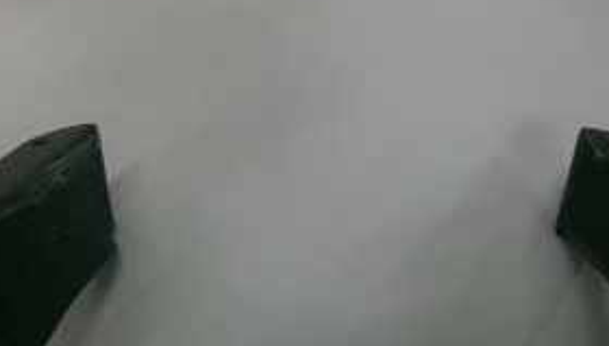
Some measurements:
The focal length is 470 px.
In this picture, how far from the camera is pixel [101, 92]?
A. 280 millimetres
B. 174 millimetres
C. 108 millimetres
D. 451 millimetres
C
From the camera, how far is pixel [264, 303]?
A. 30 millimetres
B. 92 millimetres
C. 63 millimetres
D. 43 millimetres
B
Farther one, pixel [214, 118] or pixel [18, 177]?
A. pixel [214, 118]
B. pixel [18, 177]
A
